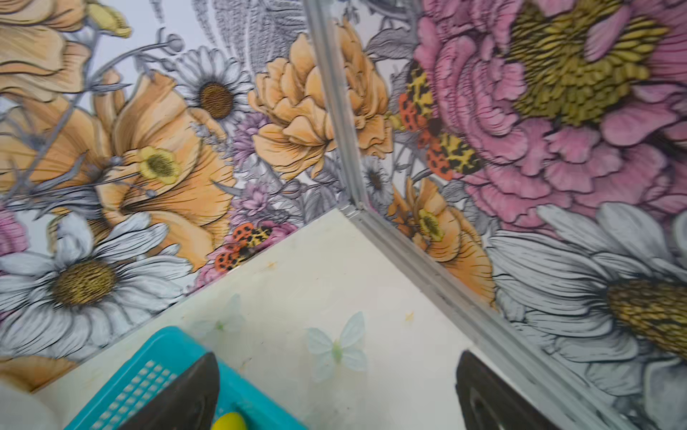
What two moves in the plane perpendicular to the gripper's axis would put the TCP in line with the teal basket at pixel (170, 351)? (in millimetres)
You'd move 246 mm left and 229 mm down.

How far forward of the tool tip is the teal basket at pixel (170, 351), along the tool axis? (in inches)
Approx. 7.3 in.

